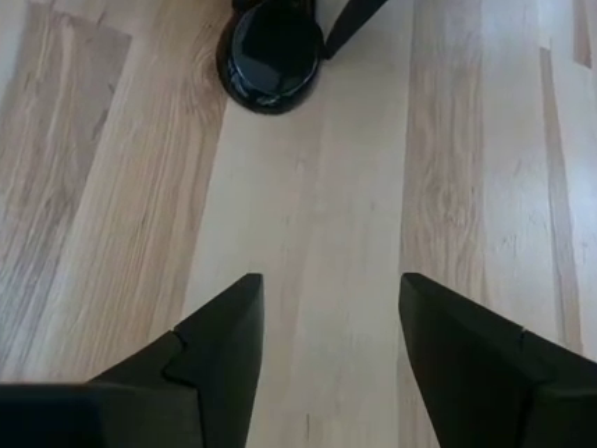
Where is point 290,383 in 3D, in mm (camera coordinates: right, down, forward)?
(-3, 60, 170)

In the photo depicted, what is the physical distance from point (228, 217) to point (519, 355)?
13.0 centimetres

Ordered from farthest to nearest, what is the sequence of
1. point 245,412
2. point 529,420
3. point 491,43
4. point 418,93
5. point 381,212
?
point 491,43 > point 418,93 > point 381,212 > point 245,412 > point 529,420

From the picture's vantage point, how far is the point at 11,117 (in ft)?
0.528

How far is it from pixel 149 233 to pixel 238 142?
53 millimetres

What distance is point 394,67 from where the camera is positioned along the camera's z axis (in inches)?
9.07

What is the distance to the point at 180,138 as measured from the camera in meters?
0.181

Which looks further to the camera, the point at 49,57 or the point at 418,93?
the point at 418,93

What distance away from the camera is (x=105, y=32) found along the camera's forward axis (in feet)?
0.596

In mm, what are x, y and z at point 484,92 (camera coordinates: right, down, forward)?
(103, -73, 249)

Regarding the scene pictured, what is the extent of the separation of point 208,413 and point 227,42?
0.170 metres

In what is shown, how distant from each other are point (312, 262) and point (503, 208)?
0.363 ft

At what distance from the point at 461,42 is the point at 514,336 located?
22.4 cm

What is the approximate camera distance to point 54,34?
174mm

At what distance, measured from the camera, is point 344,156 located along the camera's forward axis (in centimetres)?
20.5

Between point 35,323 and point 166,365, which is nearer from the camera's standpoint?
point 166,365

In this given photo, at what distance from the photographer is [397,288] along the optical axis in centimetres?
19.6

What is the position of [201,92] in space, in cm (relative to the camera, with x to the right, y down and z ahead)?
(-4.1, -5.6, 18.9)

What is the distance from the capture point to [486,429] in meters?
0.069

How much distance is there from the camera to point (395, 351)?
0.188m

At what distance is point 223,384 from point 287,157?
137mm

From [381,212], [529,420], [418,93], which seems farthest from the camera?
[418,93]
